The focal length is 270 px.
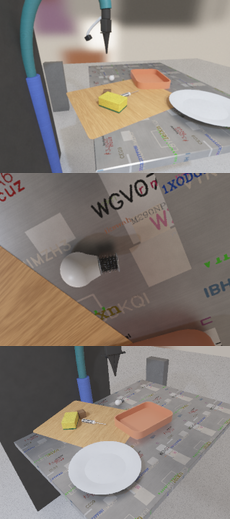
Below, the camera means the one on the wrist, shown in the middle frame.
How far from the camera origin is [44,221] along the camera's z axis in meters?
0.225

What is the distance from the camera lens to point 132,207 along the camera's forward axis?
228 millimetres

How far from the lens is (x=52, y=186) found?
0.694 feet

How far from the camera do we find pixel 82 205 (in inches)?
8.75

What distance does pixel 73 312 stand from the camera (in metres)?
0.275

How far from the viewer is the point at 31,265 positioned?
0.800ft

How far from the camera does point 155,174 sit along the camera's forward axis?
0.217 m

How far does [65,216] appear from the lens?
8.85 inches

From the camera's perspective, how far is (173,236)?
0.246 m
